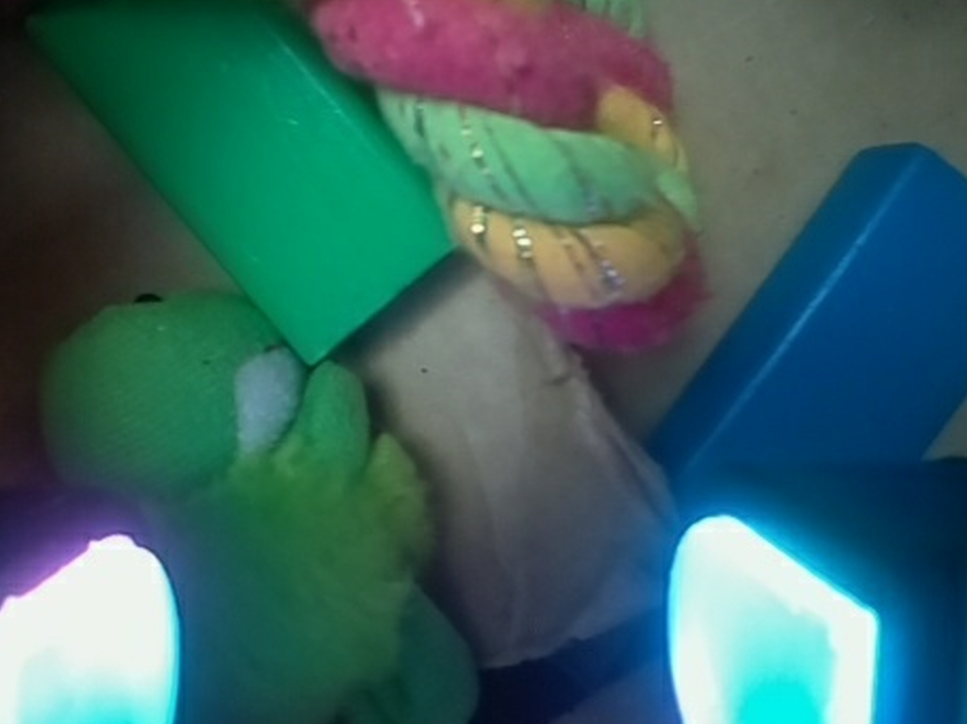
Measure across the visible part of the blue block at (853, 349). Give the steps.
Real size ≈ 3.3 cm
Opposite edges: (762, 283), (948, 419)
Size in pixels = √((948 − 762)² + (419 − 283)²) = 230 px
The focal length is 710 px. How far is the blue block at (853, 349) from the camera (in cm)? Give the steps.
Depth = focal length × real size ÷ size in pixels = 710 × 3.3 ÷ 230 = 10.2 cm
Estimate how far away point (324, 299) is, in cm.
9.4
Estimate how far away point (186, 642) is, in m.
0.079
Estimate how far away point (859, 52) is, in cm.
10.5
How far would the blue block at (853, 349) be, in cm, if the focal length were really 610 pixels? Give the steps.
Depth = focal length × real size ÷ size in pixels = 610 × 3.3 ÷ 230 = 8.8 cm
